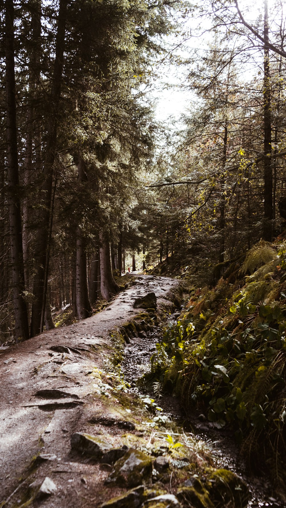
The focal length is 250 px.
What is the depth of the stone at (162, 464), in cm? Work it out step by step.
Edge pixels: (161, 455), (161, 472)
Actual size ~ 13.1 cm
Size in pixels = 472 - 455 = 17 px
Depth = focal length * actual size / size in pixels = 250 * 13.1 / 17 = 192.6 cm
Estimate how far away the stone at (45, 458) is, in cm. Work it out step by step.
Edge pixels: (34, 461), (56, 456)
Actual size ~ 19.5 cm
Size in pixels = sqrt((56 - 34)**2 + (461 - 456)**2) = 23 px
Depth = focal length * actual size / size in pixels = 250 * 19.5 / 23 = 212.0 cm
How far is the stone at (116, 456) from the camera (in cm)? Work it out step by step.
Edge pixels: (103, 463), (125, 445)
Actual size ~ 24.6 cm
Size in pixels = sqrt((125 - 103)**2 + (463 - 445)**2) = 28 px
Depth = focal length * actual size / size in pixels = 250 * 24.6 / 28 = 219.6 cm
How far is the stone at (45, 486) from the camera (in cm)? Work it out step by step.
Edge pixels: (49, 477), (37, 498)
Actual size ~ 16.9 cm
Size in pixels = sqrt((49 - 37)**2 + (498 - 477)**2) = 24 px
Depth = focal length * actual size / size in pixels = 250 * 16.9 / 24 = 176.0 cm
